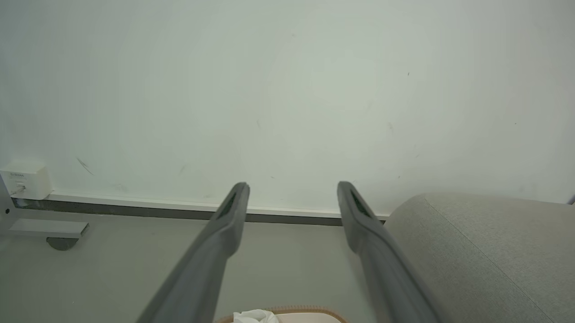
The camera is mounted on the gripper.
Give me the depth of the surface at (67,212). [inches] 25.7 inches
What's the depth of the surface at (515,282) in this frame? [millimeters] 364 millimeters
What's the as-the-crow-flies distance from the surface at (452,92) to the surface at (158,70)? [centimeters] 86.8 centimeters
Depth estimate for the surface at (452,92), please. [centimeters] 69.2 centimeters
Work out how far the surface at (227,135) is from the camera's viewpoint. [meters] 0.642 meters
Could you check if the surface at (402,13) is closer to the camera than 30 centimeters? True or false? false
